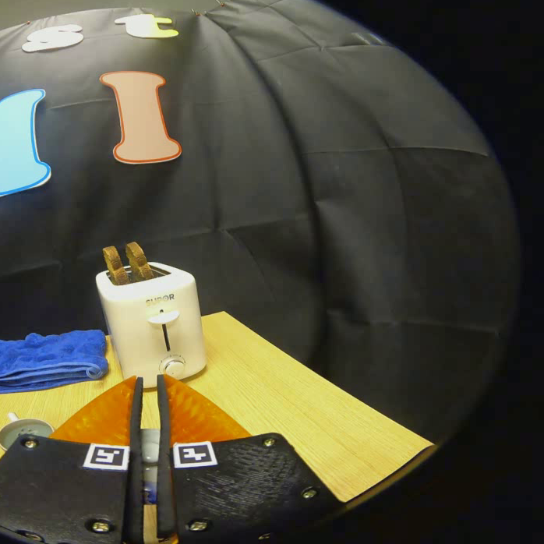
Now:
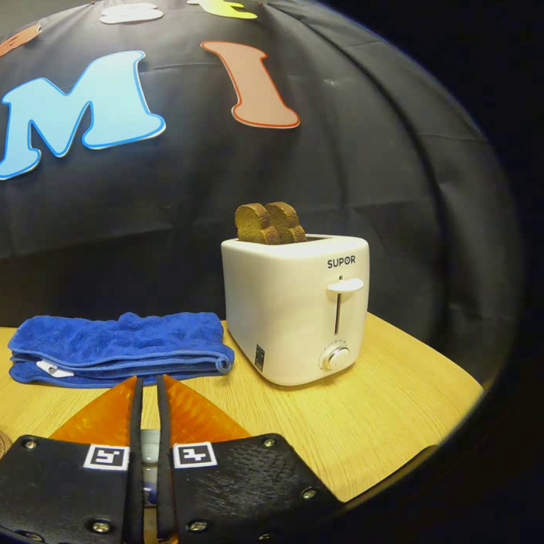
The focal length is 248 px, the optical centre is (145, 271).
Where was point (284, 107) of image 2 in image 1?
[168, 138]
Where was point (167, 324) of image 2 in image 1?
[61, 341]
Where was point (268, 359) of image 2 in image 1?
[125, 369]
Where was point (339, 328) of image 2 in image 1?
[171, 346]
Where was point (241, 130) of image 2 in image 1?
[121, 168]
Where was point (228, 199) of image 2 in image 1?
[106, 235]
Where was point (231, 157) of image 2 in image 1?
[108, 196]
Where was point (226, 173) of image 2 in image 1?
[102, 211]
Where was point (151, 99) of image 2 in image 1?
[44, 144]
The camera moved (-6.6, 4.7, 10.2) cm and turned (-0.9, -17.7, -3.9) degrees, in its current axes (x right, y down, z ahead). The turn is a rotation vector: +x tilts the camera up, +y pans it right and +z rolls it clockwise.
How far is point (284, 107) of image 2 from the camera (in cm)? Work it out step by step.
Same point in image 1: (168, 138)
Lens distortion: too large to triangulate
Depth by eye: about 34.4 cm
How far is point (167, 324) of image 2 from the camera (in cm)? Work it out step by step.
Same point in image 1: (61, 341)
Lens distortion: too large to triangulate
Depth by eye: about 38.3 cm
